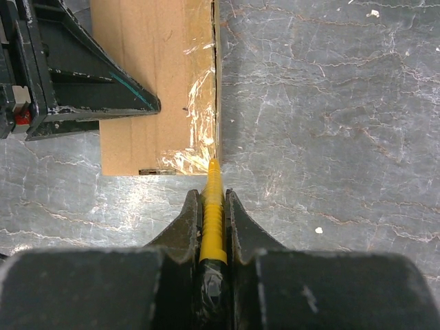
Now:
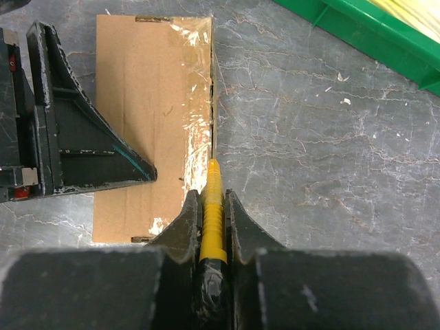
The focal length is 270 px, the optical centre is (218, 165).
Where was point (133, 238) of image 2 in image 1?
[140, 171]
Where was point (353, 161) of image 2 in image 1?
[380, 84]
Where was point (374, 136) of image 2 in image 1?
[407, 53]
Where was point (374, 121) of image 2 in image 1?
[408, 35]
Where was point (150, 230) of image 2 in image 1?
[156, 162]
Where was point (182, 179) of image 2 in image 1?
[186, 109]
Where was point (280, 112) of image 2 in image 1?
[294, 33]
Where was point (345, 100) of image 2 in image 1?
[372, 11]
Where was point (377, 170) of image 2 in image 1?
[409, 93]
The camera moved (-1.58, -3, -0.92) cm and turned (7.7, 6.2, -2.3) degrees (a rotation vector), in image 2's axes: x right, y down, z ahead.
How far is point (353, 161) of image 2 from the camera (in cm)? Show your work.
In image 1: (380, 84)
Lens distortion: small
With the camera's turn undone = (380, 84) rotated by (-7.7, -6.2, 2.3) degrees = (341, 131)
Disparity in y = 131 − 161 = -30 px
Pixels from centre = 131 − 165 = -34 px
Depth = (focal length × move down − pixels from centre × move ahead) ÷ disparity = (270 × (-3) − (-34) × (-0.92)) ÷ (-30) = (-810 − 31.28) ÷ (-30) = -841.28 ÷ (-30) = 28.0 cm
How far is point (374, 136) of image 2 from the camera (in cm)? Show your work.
In image 1: (407, 53)
Lens distortion: small
With the camera's turn undone = (407, 53) rotated by (-7.7, -6.2, 2.3) degrees = (363, 105)
Disparity in y = 105 − 136 = -31 px
Pixels from centre = 105 − 165 = -60 px
Depth = (focal length × move down − pixels from centre × move ahead) ÷ disparity = (270 × (-3) − (-60) × (-0.92)) ÷ (-31) = (-810 − 55.2) ÷ (-31) = -865.2 ÷ (-31) = 27.9 cm
